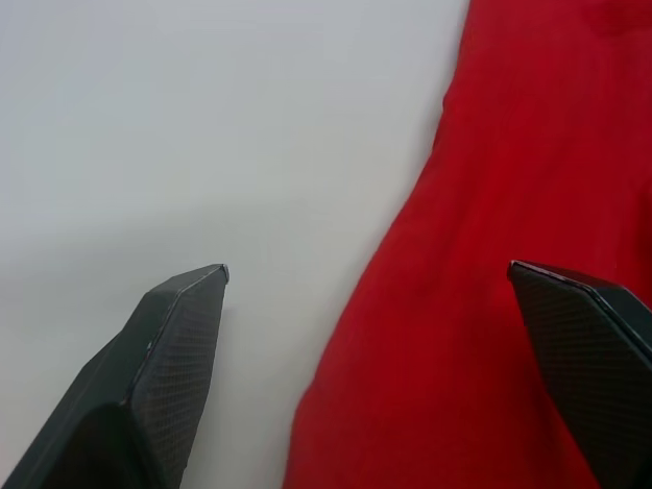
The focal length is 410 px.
Q: Estimate how far from the lens pixel 226,451 is. (in cm) Reply in plain English.
A: It's roughly 8.8 centimeters from the lens.
Q: In this picture, how far from the camera is pixel 200,280 in cm? Reply in plain English.
A: It's 8.1 centimeters away.
Q: Is the distance from the camera to pixel 457,119 greater than the distance to pixel 289,465? Reply YES or NO.
A: YES
Q: What is the depth value of pixel 408,166 in cm? Reply in plain English.
A: About 14.3 centimeters from the camera.
